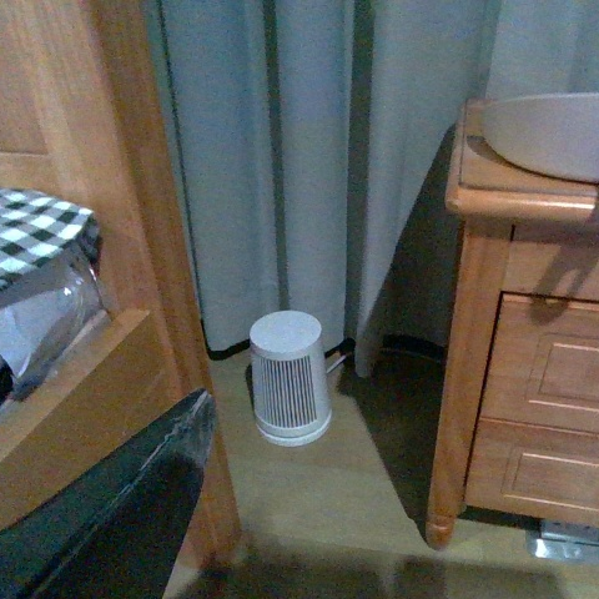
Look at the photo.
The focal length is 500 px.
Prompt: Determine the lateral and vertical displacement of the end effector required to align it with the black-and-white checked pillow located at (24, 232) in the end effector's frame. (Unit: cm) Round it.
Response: 23 cm to the left, 5 cm down

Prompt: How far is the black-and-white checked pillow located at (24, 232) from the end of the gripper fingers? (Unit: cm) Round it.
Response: 33 cm

